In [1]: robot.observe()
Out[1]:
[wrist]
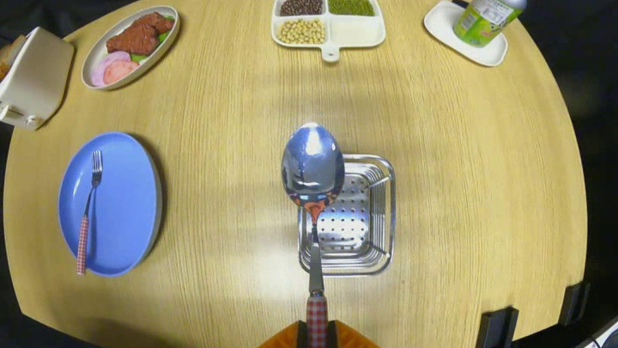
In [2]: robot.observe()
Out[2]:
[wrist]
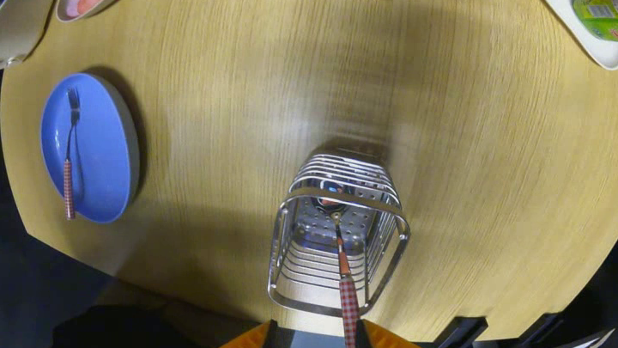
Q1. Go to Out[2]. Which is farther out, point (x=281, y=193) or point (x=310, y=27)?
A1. point (x=281, y=193)

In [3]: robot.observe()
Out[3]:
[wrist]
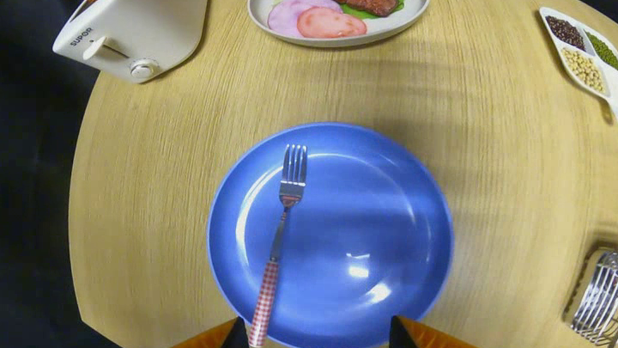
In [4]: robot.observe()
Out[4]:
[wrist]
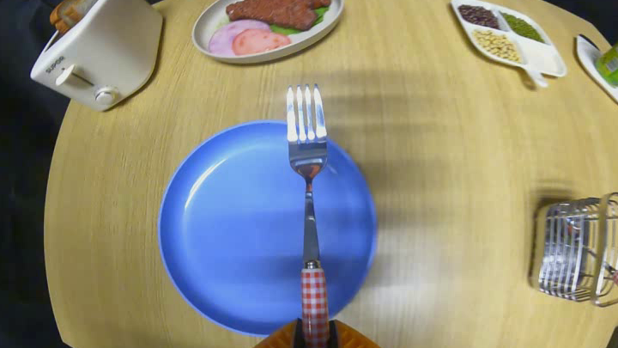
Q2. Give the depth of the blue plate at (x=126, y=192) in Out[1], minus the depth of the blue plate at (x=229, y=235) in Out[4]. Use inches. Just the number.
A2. 2.4

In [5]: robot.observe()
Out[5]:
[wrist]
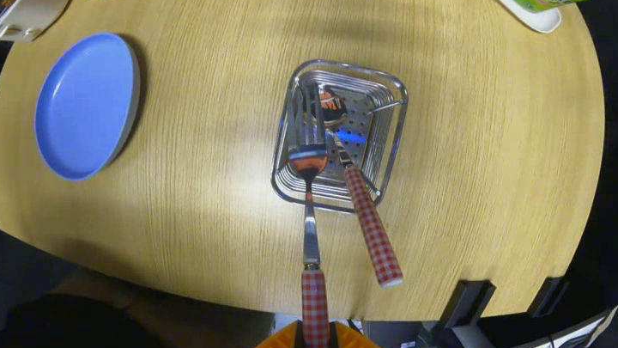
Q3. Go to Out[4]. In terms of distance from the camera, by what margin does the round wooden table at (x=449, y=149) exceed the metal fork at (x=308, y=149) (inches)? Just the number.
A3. 3.5

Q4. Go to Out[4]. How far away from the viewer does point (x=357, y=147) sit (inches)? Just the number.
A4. 10.1

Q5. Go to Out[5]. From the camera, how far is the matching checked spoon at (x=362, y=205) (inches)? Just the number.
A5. 5.8

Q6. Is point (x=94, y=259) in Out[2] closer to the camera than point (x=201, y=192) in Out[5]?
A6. No.

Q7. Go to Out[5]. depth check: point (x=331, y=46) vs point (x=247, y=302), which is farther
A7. point (x=247, y=302)

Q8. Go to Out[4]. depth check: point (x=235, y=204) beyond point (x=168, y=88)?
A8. No.

